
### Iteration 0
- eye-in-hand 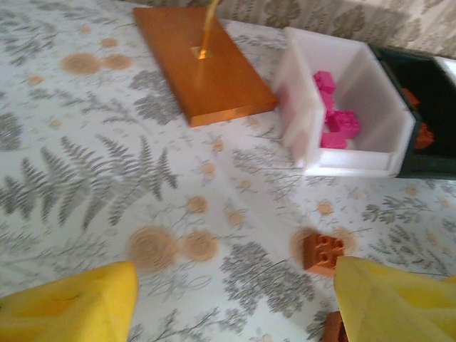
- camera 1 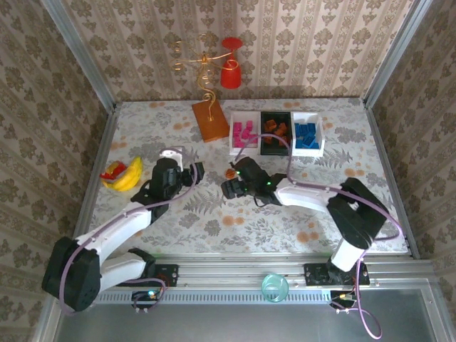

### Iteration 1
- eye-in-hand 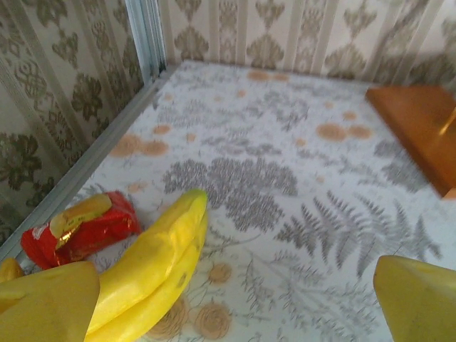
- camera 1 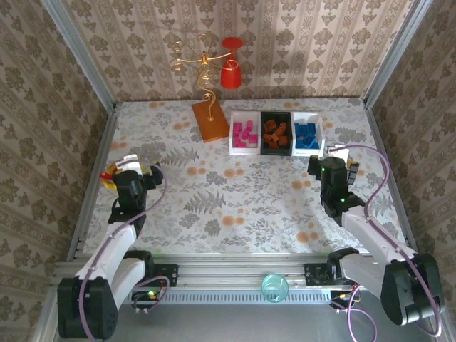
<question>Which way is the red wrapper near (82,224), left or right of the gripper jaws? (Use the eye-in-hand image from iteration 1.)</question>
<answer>Left.</answer>
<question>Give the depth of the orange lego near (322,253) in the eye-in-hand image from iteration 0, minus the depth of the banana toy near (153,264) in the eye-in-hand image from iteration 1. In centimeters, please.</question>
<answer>5.1 centimeters.</answer>
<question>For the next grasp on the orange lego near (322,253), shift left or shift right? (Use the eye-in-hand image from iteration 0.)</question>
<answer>Right.</answer>
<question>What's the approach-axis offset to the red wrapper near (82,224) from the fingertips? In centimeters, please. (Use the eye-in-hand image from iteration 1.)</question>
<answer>11.7 centimeters.</answer>
